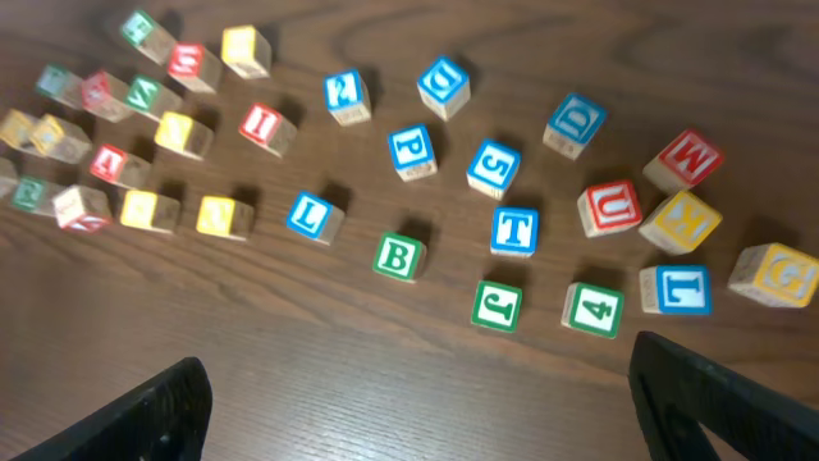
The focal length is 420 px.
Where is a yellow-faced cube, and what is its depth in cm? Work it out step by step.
Location: (225, 215)
Endpoints: (221, 235), (228, 199)
Apparent size = sqrt((228 - 221)^2 + (235 - 199)^2) = 37 px
Real size ≈ 3.0 cm
Distance = focal length * real size / apparent size = 420 * 3.0 / 37 = 34.1 cm
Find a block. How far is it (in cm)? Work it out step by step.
Location: (683, 219)
Endpoints: (659, 205), (700, 242)
Apparent size = sqrt((700 - 659)^2 + (242 - 205)^2) = 55 px
Real size ≈ 3.4 cm
Distance = focal length * real size / apparent size = 420 * 3.4 / 55 = 26.0 cm
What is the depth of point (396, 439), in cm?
31.0
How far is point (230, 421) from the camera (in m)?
0.337
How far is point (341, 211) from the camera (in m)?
0.337
